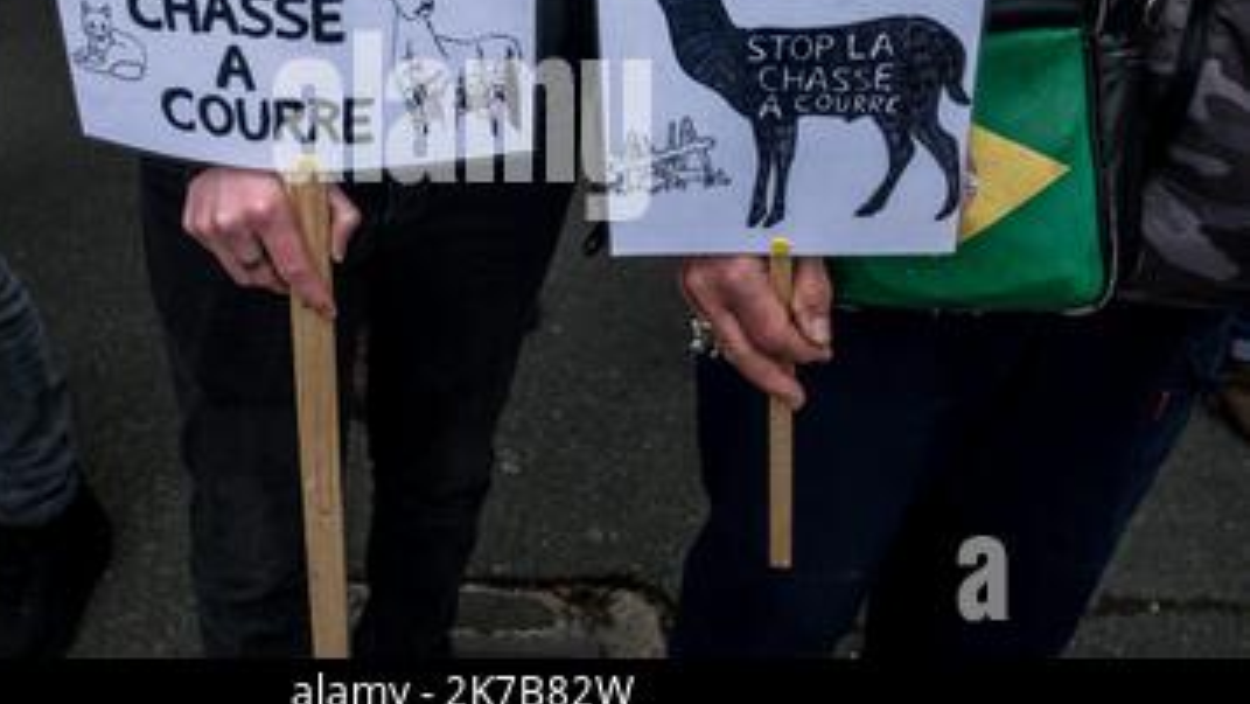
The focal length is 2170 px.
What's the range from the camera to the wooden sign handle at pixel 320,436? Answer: 5.6 ft.
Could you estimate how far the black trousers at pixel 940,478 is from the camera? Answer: 6.2 ft.
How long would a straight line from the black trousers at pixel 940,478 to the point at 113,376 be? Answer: 4.2 ft.
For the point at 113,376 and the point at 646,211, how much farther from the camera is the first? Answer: 4.1 ft.
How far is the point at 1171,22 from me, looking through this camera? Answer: 5.1 ft.
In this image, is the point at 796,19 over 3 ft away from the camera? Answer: Yes.
